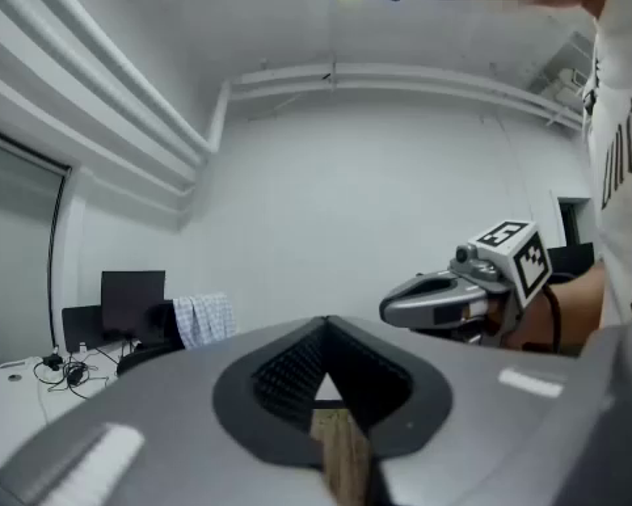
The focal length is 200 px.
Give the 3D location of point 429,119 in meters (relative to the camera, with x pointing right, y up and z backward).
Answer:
(1.170, 1.327, -1.565)

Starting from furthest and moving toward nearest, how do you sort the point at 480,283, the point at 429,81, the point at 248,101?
the point at 248,101
the point at 429,81
the point at 480,283

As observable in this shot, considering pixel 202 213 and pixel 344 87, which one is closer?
pixel 344 87

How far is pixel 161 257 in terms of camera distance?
138.3cm

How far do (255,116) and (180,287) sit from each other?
1.83m

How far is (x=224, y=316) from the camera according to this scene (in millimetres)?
651

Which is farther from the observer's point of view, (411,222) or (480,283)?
(411,222)

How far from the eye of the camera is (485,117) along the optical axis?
4.964 feet

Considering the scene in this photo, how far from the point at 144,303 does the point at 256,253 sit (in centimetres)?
89.3

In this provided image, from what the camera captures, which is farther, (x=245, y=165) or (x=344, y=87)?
(x=245, y=165)

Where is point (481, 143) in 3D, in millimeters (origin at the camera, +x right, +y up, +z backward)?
(1764, 1097, -1506)

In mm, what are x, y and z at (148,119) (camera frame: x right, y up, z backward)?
(-922, 686, -733)

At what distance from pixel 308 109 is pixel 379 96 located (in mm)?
774

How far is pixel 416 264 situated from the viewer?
59.32 inches

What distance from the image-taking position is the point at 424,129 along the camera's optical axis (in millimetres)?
1565

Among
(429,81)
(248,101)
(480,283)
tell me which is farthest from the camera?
(248,101)

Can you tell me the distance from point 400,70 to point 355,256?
1.59m

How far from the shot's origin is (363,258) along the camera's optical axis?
154.4 centimetres

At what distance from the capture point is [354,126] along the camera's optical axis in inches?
63.59

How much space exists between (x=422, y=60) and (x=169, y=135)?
226.2cm

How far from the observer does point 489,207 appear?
57.93 inches

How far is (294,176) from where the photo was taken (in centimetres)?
162.8

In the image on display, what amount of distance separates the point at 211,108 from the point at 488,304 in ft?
8.25
